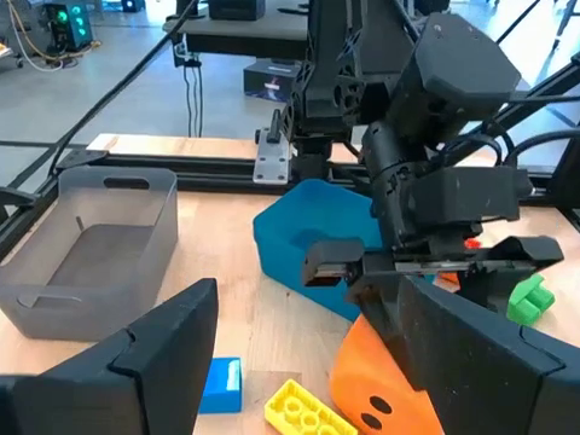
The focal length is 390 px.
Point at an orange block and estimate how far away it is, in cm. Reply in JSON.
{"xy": [384, 409], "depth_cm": 26.7}
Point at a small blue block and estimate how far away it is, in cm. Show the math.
Location: (221, 398)
Endpoints: (220, 358), (220, 412)
Size in the image = 412 - 358 = 54 px
True size ≈ 4.2 cm
Distance from the camera = focal length · true size / size in the image = 390 · 4.2 / 54 = 30.3 cm
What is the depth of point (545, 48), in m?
3.353
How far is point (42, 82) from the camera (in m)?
3.516
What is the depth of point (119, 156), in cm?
62.4
